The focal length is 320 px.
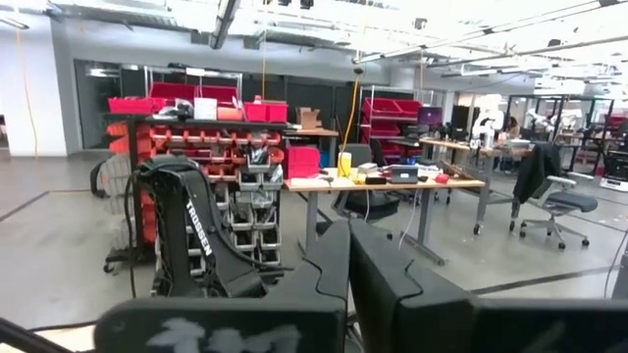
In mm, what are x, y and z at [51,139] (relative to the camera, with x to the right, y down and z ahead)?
(-4205, -619, 5015)

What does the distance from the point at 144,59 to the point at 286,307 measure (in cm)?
597.3

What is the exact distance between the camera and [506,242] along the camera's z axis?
351.0 centimetres

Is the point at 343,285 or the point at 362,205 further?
the point at 362,205

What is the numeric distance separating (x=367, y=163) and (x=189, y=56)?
3.64 m

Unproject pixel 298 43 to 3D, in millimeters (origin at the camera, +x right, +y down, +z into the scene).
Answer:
(-265, -2187, 5136)

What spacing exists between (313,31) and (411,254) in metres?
3.75

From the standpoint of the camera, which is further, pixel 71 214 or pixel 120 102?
pixel 71 214

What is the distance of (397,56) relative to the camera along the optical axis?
5.41 m

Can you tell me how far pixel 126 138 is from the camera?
7.701 ft

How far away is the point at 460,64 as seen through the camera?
5.34m

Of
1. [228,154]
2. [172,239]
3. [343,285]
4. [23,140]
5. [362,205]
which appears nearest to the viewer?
[343,285]

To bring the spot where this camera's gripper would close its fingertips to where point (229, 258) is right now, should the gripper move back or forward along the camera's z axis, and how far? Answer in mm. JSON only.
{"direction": "forward", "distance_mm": 376}

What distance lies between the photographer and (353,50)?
532.1 centimetres

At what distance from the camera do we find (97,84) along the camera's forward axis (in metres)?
5.17

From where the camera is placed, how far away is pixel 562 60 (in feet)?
17.22

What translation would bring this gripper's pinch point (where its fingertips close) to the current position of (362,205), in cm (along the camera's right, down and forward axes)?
(43.8, 23.6, 290.2)

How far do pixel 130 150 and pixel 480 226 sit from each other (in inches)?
145.10

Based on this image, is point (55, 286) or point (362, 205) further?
point (362, 205)

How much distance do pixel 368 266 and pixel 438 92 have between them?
5938 mm

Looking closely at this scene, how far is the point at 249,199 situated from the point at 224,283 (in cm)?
183.3

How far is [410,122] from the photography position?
5251mm

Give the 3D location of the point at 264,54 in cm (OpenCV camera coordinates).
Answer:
(-82.5, -202.1, 515.7)

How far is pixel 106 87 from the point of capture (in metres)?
5.19

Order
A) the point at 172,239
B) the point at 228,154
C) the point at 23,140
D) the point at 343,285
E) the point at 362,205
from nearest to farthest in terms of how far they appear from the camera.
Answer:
the point at 343,285 < the point at 172,239 < the point at 228,154 < the point at 362,205 < the point at 23,140

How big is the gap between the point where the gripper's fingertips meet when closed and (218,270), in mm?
404

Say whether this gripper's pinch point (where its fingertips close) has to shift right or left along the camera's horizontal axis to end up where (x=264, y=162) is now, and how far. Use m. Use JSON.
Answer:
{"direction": "left", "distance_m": 0.365}
